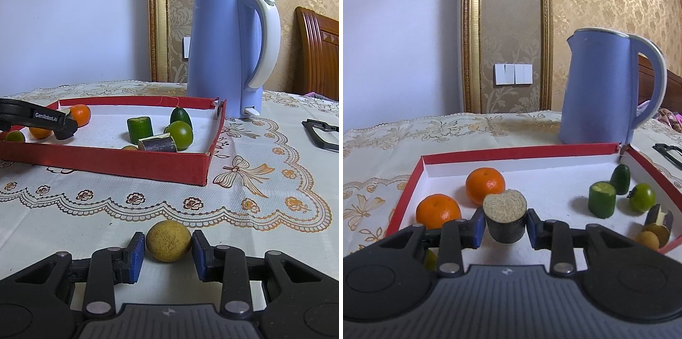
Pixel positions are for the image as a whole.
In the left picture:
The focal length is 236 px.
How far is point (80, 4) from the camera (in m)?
0.77
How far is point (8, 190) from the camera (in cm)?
23.3
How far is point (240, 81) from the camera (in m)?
0.36
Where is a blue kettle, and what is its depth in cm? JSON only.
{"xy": [221, 53], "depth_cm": 34.4}
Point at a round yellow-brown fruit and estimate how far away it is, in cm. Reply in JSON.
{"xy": [169, 240], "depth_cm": 14.9}
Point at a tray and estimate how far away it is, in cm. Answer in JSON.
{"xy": [108, 164], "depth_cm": 24.2}
